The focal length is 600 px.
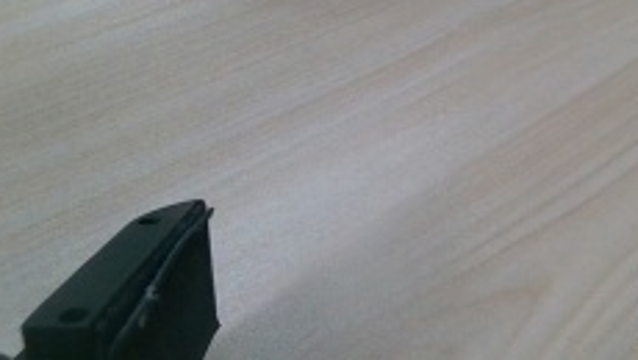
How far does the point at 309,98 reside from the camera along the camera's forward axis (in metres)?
0.165

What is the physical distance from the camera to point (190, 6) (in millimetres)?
174

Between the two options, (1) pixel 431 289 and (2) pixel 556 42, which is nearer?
(1) pixel 431 289

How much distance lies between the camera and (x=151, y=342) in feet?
0.254

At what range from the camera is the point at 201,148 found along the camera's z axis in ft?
0.499

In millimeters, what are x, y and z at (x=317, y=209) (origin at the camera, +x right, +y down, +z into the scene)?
(0, 7, 149)

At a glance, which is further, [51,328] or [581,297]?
[581,297]

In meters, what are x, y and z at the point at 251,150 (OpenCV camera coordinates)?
(-0.017, -0.007, 0.154)

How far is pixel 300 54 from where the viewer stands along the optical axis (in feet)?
0.564

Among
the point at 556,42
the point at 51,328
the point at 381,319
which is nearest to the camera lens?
the point at 51,328

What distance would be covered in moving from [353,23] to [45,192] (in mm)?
96

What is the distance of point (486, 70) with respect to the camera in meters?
0.181

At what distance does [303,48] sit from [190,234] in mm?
95

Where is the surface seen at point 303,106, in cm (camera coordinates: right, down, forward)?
(-0.4, -2.0, 16.3)

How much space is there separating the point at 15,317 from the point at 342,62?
10.3cm

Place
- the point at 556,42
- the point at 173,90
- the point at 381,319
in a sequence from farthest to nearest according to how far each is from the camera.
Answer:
1. the point at 556,42
2. the point at 173,90
3. the point at 381,319

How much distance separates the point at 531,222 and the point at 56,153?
4.71 inches

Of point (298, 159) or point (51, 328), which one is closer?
point (51, 328)

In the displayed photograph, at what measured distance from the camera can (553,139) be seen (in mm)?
172

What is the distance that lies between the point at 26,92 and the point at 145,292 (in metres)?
0.096

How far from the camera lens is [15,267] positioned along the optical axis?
131 millimetres

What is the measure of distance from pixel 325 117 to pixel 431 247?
4.5 centimetres

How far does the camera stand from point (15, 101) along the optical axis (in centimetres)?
15.1
